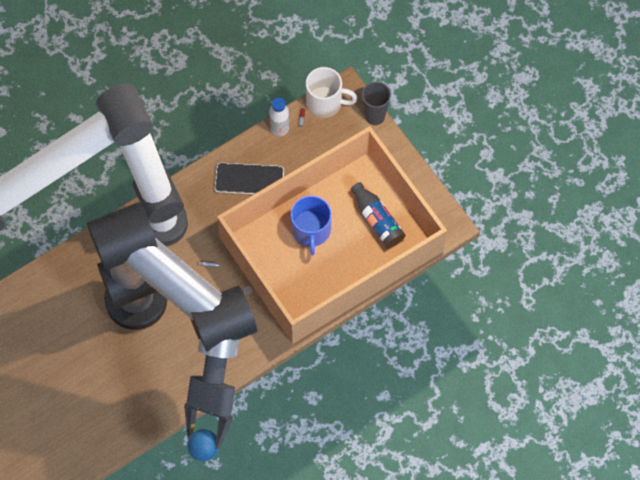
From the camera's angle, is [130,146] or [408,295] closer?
[130,146]

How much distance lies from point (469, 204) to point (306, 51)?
2.098 ft

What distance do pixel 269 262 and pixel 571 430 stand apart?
109.5 centimetres

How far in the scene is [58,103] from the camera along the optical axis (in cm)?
525.4

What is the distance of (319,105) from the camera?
432.6cm

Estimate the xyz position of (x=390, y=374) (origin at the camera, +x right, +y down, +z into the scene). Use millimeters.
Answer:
(183, 349, 4957)

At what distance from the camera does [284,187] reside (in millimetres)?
4221

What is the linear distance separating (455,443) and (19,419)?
1.271 m

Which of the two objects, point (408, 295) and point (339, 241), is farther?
point (408, 295)

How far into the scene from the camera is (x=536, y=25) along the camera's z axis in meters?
5.353

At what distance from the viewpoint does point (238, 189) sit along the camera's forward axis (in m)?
4.303

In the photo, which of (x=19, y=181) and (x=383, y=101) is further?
(x=383, y=101)

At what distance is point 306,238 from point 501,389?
0.965 meters

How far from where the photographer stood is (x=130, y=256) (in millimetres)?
3791

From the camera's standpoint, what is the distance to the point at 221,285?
4223 mm

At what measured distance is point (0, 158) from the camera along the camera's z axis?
5.190m

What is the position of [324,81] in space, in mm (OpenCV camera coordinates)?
(10, -363, 4381)
